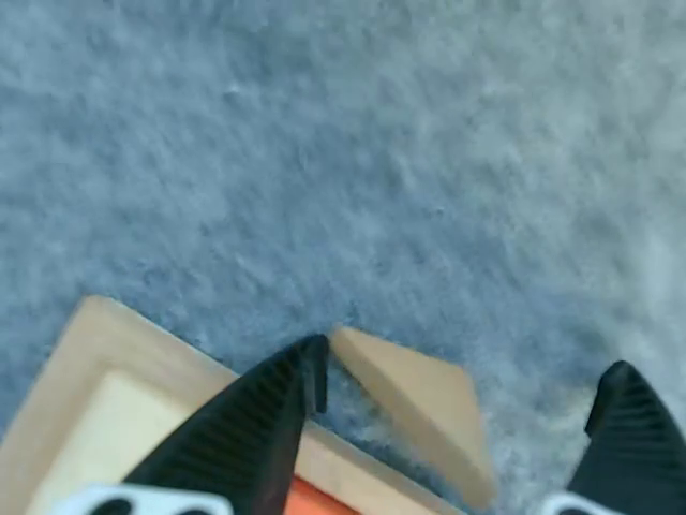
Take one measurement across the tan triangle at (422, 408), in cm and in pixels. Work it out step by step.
True size ≈ 2.1 cm
Endpoints: (399, 428), (464, 372)
Apparent size = √((464 - 399)² + (428 - 372)²) = 86 px
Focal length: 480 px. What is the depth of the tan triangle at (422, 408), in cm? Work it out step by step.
Depth = focal length × true size / apparent size = 480 × 2.1 / 86 = 11.7 cm
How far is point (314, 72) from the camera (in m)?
0.112
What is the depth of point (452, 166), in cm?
11.3
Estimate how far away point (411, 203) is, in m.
0.114
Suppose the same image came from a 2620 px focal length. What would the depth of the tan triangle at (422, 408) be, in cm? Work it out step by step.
Depth = focal length × true size / apparent size = 2620 × 2.1 / 86 = 64.0 cm
